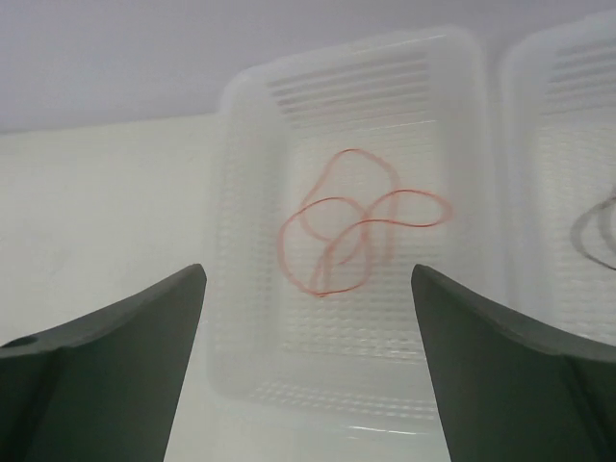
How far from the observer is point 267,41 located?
42.9cm

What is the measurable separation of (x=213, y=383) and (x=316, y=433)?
143 mm

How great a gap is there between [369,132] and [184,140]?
0.301 metres

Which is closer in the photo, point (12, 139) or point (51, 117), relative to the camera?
point (51, 117)

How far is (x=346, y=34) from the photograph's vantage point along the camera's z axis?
0.394 m

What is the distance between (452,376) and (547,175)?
0.356m

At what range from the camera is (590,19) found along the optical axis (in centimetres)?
32.1

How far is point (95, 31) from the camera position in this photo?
1.491ft

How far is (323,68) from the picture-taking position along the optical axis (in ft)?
1.374

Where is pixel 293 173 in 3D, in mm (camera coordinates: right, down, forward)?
(-25, -76, 483)

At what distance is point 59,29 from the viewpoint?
461 mm

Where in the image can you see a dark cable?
[579,234]

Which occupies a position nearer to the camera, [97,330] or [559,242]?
[97,330]

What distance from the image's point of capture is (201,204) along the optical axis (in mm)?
549

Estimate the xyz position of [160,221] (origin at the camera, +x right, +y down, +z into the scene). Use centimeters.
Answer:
(-23.2, -1.7, 56.8)

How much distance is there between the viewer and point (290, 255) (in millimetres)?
462

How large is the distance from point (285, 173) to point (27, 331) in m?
0.509

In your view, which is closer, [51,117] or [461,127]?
[461,127]
